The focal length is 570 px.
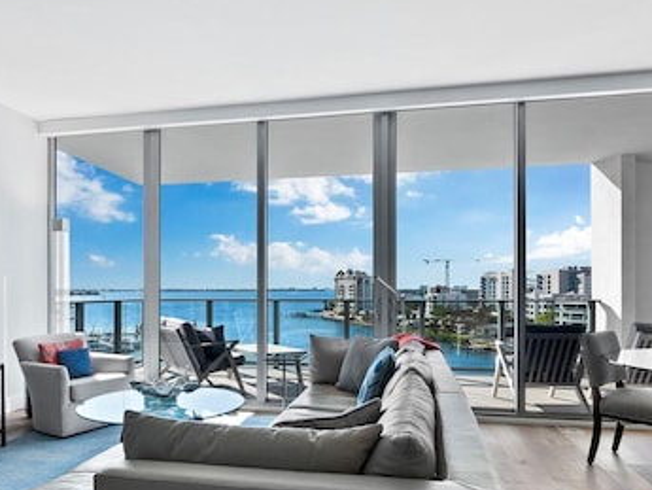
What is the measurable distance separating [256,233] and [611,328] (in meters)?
3.09

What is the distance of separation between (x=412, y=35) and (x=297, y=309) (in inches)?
100

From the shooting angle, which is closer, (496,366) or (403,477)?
(403,477)

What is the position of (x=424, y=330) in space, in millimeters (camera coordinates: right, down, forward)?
(842, 753, 5014)

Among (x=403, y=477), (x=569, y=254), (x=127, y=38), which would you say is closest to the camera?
(x=403, y=477)

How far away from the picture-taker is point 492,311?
4.95 m

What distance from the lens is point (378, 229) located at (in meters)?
4.93

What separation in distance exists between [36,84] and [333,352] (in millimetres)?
3086

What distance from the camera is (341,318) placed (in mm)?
5099

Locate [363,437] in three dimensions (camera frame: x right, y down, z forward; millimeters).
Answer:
(93, 495, 1442)

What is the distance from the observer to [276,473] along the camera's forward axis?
1.36 meters

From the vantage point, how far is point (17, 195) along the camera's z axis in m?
5.01

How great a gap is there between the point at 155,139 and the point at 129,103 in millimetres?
477

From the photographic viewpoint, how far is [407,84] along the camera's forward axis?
15.2 ft

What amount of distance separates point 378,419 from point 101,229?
464 cm

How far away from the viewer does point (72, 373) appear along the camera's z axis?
438 cm

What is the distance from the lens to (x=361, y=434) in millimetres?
1453

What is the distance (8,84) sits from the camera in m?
4.35

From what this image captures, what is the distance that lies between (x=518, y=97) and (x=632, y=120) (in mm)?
986

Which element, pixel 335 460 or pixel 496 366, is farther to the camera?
pixel 496 366

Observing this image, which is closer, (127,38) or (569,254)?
(127,38)

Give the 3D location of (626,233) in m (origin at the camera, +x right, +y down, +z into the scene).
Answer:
(2.44, -0.08, 4.85)

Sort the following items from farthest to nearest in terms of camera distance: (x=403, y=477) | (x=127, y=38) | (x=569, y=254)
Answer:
(x=569, y=254) → (x=127, y=38) → (x=403, y=477)
